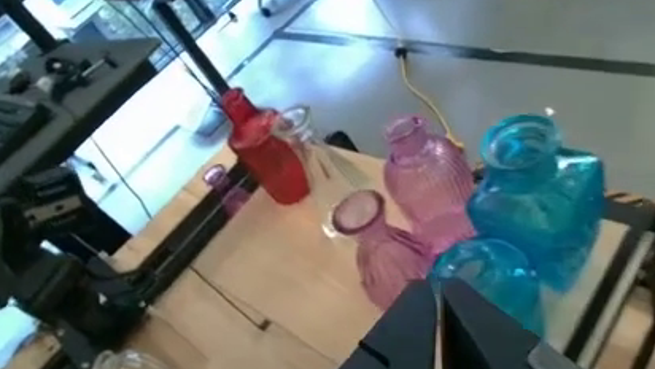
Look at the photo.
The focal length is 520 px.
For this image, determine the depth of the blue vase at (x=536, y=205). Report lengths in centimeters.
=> Depth: 30.1 cm.
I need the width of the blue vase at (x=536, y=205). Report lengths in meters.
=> Just about 0.068 m.
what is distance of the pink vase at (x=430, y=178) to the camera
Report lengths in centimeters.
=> Roughly 36.2 cm from the viewpoint.
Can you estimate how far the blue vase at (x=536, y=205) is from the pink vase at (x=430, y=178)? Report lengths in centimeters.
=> Best guess: 8.6 cm.
